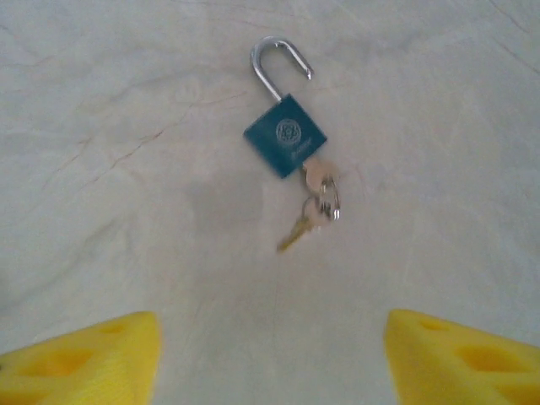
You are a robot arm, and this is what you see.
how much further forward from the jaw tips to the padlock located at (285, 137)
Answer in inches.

2in forward.

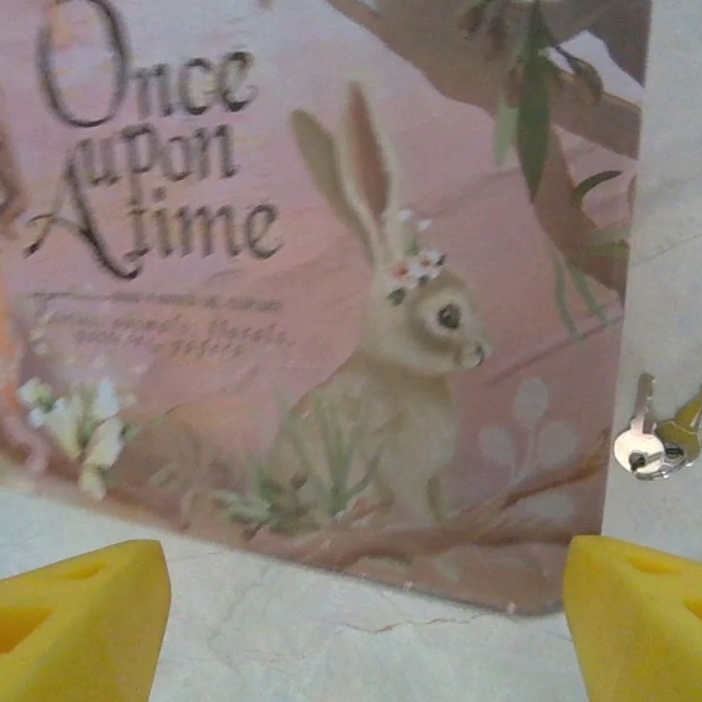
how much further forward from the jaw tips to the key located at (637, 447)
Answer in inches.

3in forward.

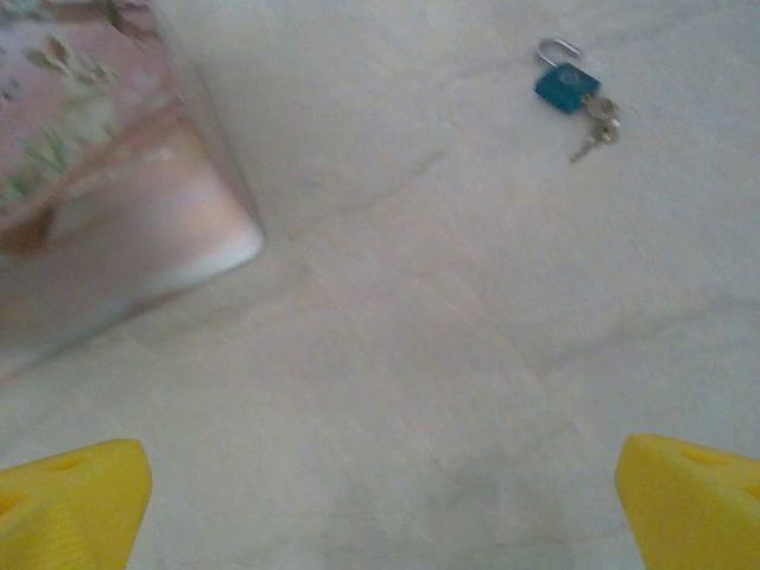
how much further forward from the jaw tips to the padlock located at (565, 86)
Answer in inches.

8in forward.

